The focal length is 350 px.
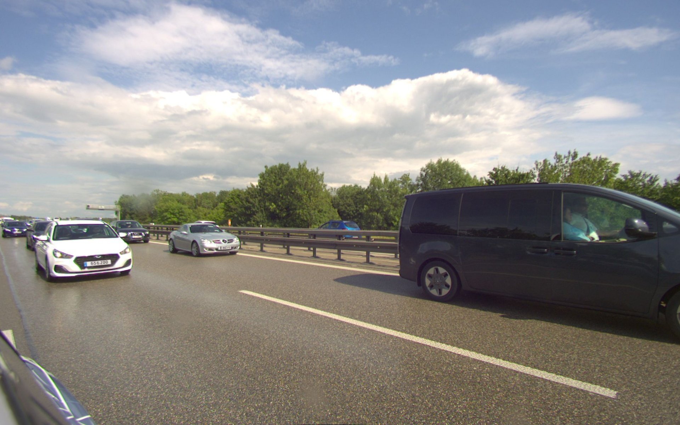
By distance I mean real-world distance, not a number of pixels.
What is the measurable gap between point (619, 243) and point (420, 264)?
286 cm

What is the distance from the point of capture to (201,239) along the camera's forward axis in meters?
13.8

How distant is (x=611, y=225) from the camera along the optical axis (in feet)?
14.6

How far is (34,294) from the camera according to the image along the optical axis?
713 cm

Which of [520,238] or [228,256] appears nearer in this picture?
[520,238]

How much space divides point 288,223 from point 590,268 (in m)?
53.4

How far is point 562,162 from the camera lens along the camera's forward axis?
30.6 meters

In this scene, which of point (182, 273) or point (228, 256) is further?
point (228, 256)

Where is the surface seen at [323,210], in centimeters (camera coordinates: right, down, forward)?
(-184, -14, 5673)

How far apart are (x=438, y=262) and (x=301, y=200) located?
5390cm

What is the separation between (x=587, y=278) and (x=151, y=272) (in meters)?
10.2

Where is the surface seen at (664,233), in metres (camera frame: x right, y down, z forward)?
(3.87, 0.26, 4.15)

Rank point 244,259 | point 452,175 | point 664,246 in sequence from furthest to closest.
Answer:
point 452,175 → point 244,259 → point 664,246

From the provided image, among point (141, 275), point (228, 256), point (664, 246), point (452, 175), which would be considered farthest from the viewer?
point (452, 175)

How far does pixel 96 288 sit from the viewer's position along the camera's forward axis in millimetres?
7678

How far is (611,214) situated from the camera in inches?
176

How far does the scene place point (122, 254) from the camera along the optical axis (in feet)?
31.3

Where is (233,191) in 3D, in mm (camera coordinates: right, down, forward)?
(-20353, -3854, 71144)

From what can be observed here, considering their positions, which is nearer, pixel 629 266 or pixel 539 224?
pixel 629 266

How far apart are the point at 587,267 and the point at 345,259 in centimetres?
893

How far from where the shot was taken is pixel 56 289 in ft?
25.0

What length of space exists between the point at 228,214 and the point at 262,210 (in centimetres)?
1070

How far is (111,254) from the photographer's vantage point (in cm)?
923
